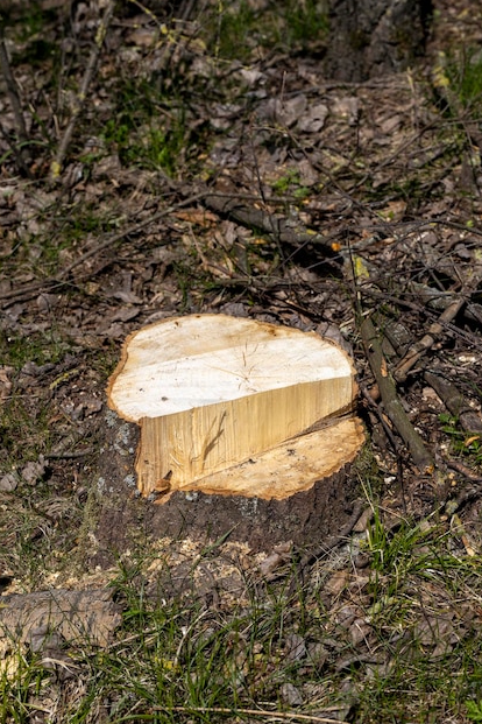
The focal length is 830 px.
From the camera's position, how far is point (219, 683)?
8.48 feet

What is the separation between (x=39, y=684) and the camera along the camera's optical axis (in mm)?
2642

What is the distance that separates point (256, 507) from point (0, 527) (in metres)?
1.06

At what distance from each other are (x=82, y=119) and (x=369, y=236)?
2210 millimetres

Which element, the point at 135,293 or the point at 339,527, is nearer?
the point at 339,527

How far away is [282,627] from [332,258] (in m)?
2.00

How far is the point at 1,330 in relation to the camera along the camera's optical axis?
421 cm

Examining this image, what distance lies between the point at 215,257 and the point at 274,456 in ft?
5.94

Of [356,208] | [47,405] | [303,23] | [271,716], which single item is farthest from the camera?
[303,23]

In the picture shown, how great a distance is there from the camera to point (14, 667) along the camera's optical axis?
270 centimetres

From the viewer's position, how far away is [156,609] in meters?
2.80

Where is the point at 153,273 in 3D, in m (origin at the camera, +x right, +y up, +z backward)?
(-0.49, 0.49, -4.62)

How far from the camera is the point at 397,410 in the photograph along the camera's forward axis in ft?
11.3

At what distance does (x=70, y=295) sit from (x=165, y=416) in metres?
1.67

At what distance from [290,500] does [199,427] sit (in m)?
0.43

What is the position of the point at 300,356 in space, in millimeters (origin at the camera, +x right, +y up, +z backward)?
(237, 23, -3280)

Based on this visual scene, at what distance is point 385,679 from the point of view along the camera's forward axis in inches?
99.9

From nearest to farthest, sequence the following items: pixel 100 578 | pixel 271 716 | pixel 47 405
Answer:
1. pixel 271 716
2. pixel 100 578
3. pixel 47 405

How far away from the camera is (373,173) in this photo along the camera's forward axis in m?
4.89

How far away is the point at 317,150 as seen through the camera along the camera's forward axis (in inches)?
211

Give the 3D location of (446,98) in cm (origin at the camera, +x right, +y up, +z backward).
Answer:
(130, 167, -527)

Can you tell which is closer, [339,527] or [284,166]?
[339,527]

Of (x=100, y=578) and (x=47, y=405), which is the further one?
(x=47, y=405)
